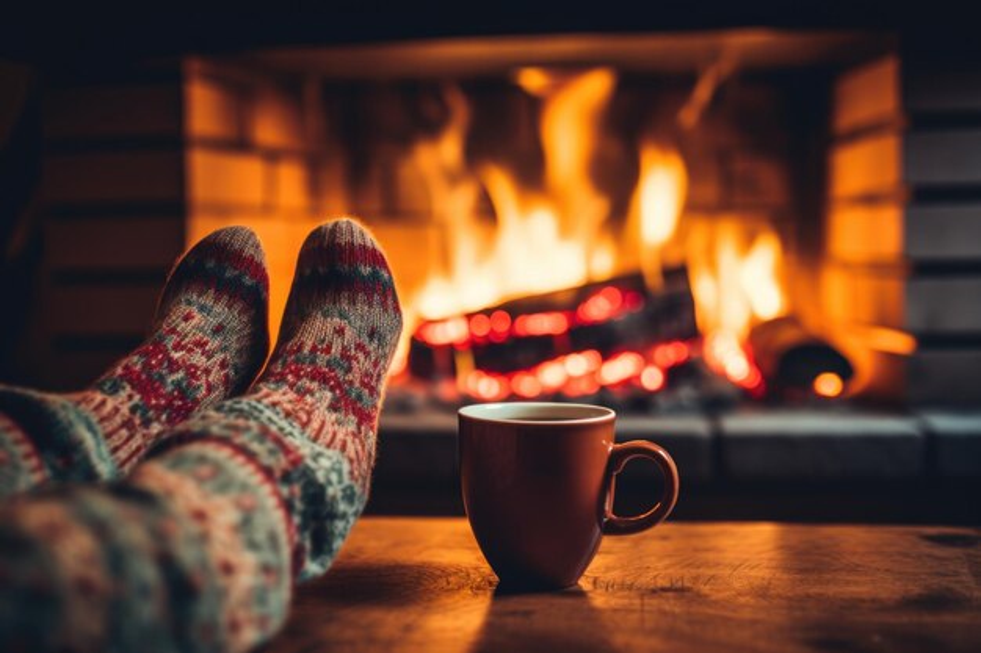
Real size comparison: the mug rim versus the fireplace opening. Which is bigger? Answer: the fireplace opening
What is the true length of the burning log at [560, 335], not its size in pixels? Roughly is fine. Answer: 32 centimeters
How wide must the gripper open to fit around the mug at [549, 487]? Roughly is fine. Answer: 10 centimeters
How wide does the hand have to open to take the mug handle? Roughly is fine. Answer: 4 centimeters
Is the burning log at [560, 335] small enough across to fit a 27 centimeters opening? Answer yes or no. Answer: yes
